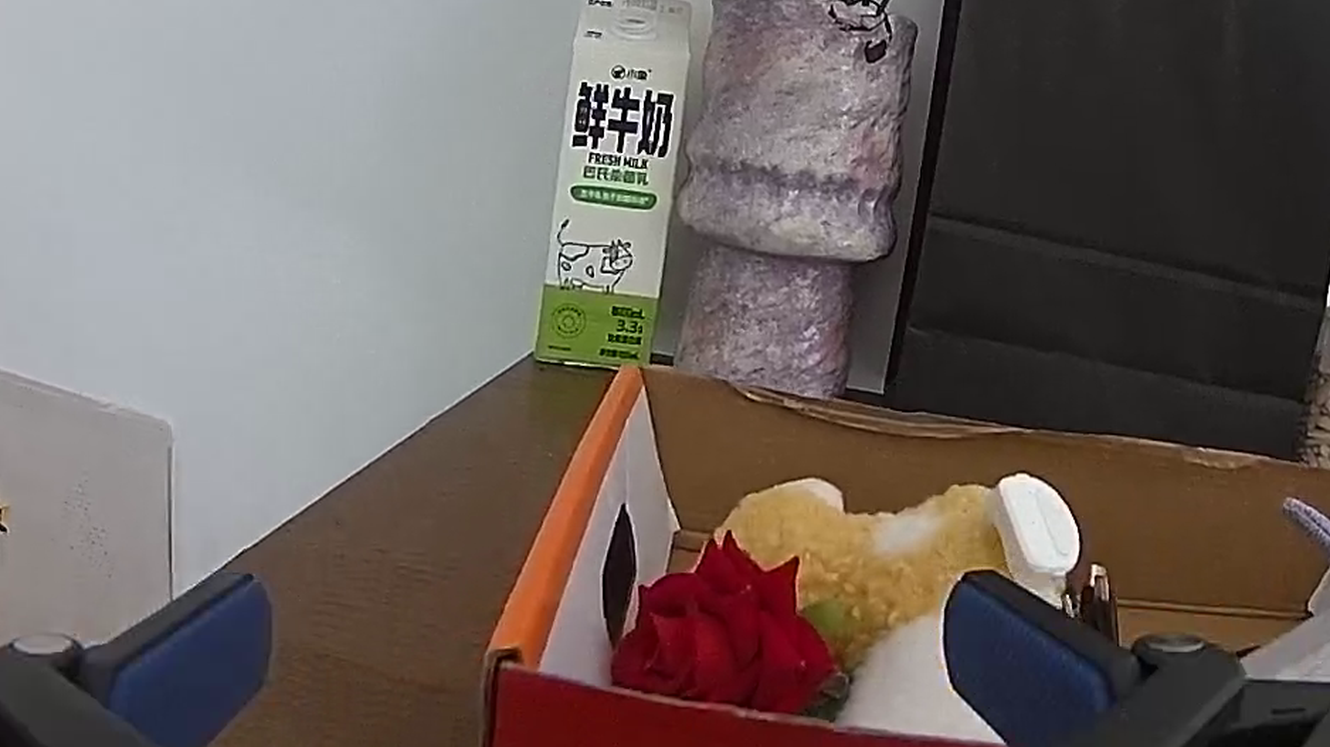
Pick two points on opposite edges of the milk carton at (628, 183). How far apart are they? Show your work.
Physical span: about 7.1 cm
Edge pixels: (557, 174), (674, 189)
Span in the image = sqrt((674 - 557)^2 + (189 - 174)^2) = 118 px
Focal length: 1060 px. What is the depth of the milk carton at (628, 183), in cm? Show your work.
Distance = focal length * physical span / span in the image = 1060 * 7.1 / 118 = 63.8 cm
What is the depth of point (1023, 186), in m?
0.565
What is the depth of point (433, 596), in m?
0.347
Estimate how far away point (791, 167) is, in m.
0.581
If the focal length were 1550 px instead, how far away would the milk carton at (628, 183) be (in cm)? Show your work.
Distance = focal length * physical span / span in the image = 1550 * 7.1 / 118 = 93.3 cm
